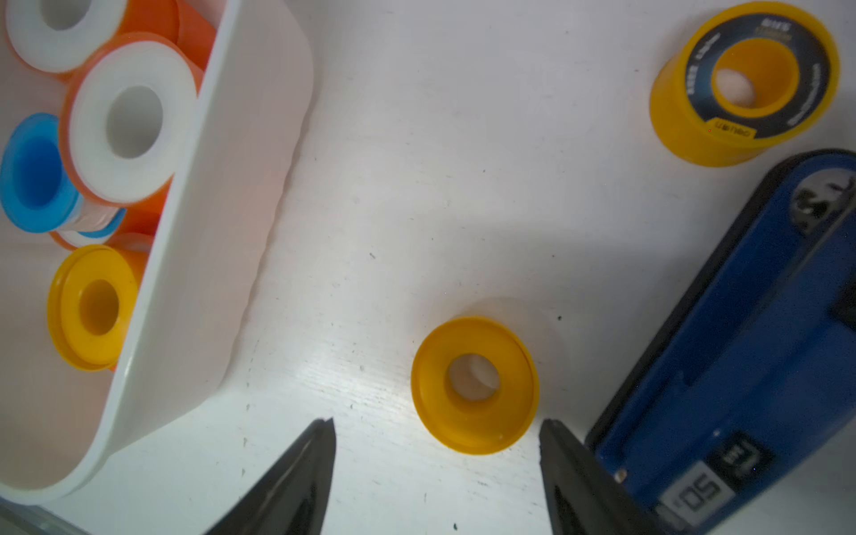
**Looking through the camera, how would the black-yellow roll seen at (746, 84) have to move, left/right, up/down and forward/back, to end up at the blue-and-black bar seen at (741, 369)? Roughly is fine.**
4 centimetres to the left, 11 centimetres down and 3 centimetres back

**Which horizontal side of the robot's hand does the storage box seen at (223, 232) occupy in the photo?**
left

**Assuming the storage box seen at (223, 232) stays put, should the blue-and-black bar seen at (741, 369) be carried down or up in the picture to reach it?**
up

